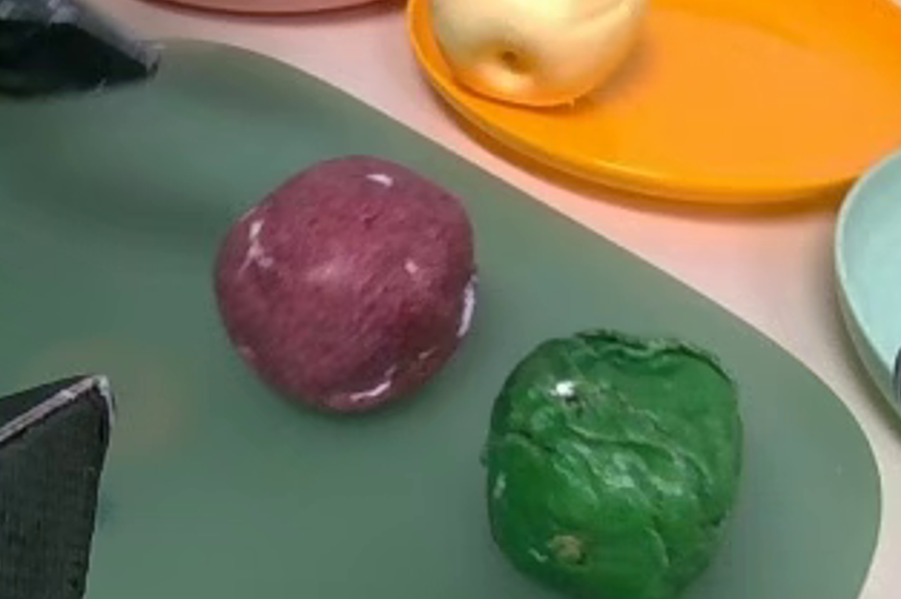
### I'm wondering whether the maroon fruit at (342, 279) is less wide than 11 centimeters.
Yes.

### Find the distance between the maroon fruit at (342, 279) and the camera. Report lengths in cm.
26.5

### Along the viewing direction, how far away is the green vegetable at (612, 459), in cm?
21.5

